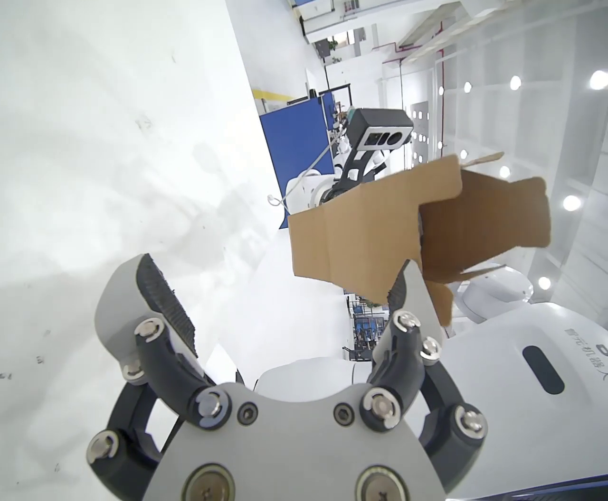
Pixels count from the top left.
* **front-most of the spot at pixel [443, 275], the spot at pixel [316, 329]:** spot at pixel [443, 275]
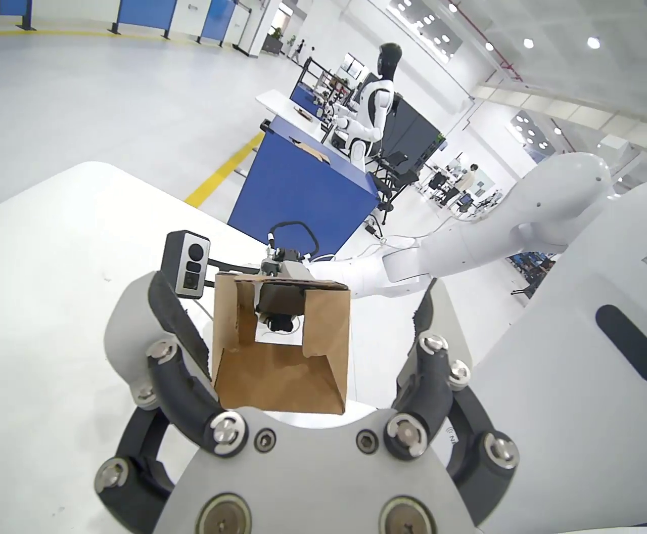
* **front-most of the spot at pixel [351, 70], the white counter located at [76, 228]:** white counter located at [76, 228]
